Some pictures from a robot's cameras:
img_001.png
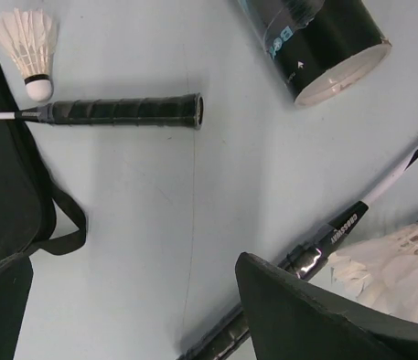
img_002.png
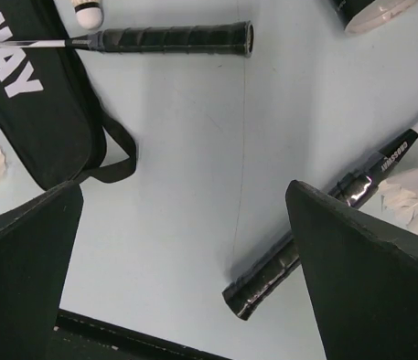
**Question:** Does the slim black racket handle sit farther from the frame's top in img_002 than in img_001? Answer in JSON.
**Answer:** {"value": "no"}

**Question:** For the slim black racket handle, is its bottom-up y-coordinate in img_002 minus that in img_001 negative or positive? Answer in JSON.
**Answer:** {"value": "positive"}

